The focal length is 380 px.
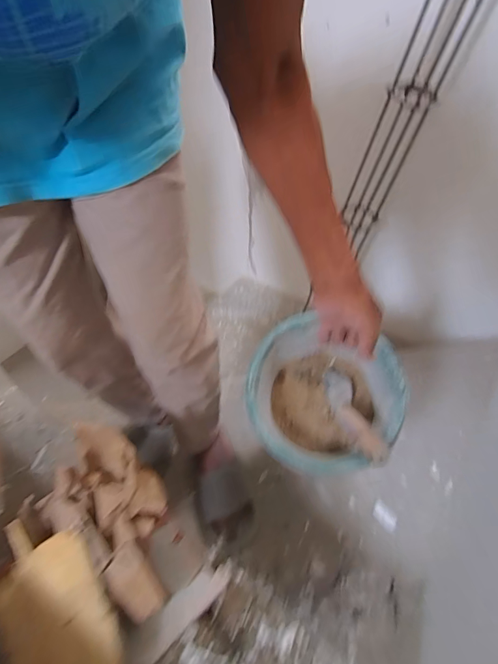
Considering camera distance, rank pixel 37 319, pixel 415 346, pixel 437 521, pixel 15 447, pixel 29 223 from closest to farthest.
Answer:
pixel 29 223, pixel 37 319, pixel 15 447, pixel 437 521, pixel 415 346

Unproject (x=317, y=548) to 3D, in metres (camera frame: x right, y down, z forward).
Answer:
(0.128, 0.407, 0.715)

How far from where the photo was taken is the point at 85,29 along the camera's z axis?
223 mm

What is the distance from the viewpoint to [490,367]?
0.86m

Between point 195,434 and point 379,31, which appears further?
point 379,31

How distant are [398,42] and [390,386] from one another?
65.3 centimetres

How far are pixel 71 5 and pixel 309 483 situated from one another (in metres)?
0.80

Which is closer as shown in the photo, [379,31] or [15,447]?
[15,447]

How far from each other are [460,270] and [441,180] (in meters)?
0.22

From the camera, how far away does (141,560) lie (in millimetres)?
449

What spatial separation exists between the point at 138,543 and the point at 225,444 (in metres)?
0.34

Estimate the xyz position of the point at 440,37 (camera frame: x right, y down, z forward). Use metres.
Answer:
(0.334, -0.517, 0.686)

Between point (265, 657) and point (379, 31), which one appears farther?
point (379, 31)

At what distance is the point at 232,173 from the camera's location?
48.69 inches

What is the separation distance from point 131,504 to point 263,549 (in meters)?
0.34

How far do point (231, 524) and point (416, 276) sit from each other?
2.520 feet

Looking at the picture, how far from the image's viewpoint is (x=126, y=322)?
49.3cm

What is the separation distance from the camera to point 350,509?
0.75 meters

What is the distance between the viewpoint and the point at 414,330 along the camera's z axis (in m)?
1.03

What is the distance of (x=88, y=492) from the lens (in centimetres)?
50.6

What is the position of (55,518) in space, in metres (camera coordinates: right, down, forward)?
(-0.262, 0.252, 0.494)

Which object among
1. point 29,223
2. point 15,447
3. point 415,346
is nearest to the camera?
point 29,223

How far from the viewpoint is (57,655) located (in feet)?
1.41
